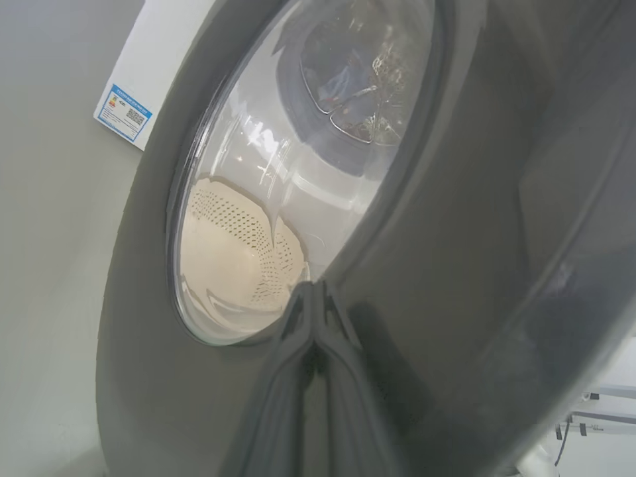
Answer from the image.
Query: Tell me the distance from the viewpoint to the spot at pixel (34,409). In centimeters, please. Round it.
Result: Approx. 45 centimeters.
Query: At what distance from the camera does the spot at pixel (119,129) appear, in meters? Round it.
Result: Approx. 0.59 meters.
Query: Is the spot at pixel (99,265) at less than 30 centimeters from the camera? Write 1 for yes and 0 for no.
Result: 0
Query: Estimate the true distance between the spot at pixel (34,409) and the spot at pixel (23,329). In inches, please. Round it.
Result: Approx. 5 inches.
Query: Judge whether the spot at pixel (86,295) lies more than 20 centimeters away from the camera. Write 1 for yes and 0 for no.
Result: 1
